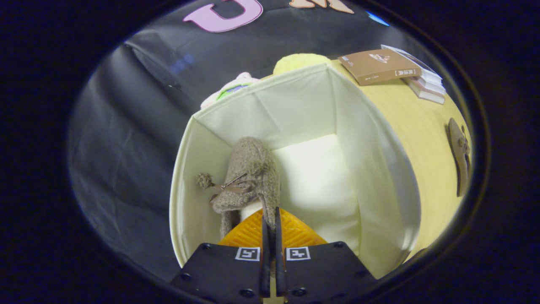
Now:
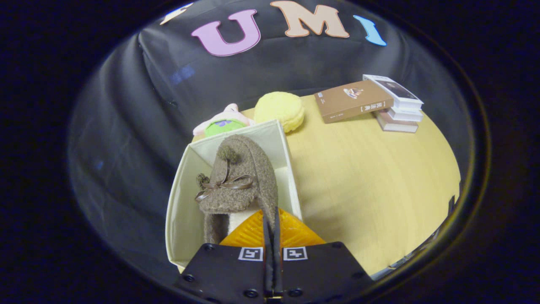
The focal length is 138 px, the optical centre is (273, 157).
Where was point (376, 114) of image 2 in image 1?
[408, 81]
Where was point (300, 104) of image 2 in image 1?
[330, 63]
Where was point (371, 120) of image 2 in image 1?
[404, 86]
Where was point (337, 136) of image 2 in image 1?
[377, 100]
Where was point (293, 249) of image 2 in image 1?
on the gripper
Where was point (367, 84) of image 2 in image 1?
[390, 52]
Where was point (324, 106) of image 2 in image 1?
[354, 68]
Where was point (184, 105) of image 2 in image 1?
[188, 85]
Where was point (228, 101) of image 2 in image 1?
[238, 71]
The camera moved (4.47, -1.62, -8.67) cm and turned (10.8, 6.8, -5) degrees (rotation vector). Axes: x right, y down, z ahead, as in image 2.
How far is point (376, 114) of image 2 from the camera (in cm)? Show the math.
In image 1: (408, 81)
Lens distortion: too large to triangulate
Depth ≈ 36.9 cm
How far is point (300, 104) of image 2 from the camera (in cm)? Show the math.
In image 1: (330, 63)
Lens distortion: too large to triangulate
Depth ≈ 38.0 cm
